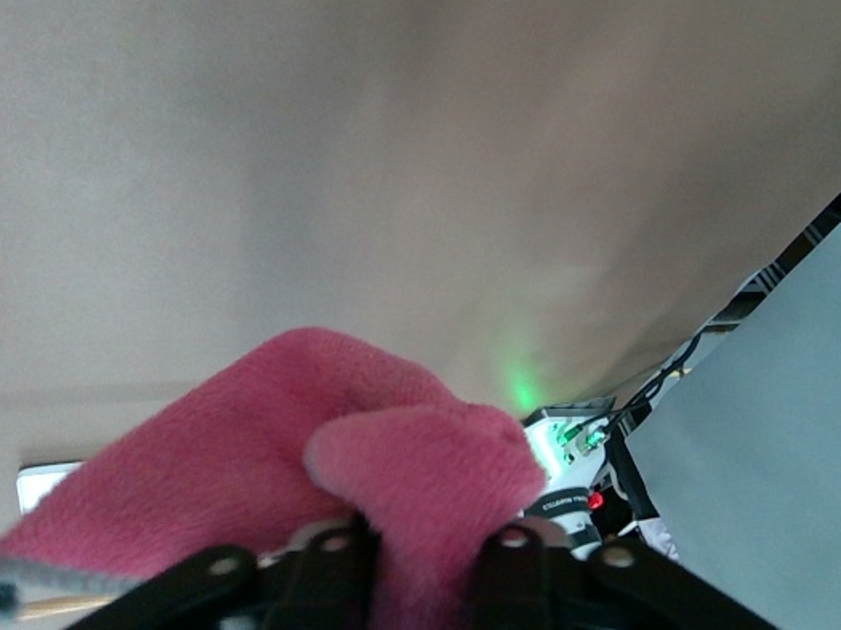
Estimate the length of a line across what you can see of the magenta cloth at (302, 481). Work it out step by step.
Physical size ≈ 10.3 cm
Endpoints: (82, 466), (534, 498)
Apparent size = √((534 − 82)² + (498 − 466)²) = 453 px
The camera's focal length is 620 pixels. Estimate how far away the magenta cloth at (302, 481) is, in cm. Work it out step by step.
Depth = focal length × physical size ÷ apparent size = 620 × 10.3 ÷ 453 = 14.1 cm
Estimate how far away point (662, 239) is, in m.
0.691
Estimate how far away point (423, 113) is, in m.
0.448
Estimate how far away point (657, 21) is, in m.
0.451
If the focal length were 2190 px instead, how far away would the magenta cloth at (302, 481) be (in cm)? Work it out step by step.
Depth = focal length × physical size ÷ apparent size = 2190 × 10.3 ÷ 453 = 49.8 cm
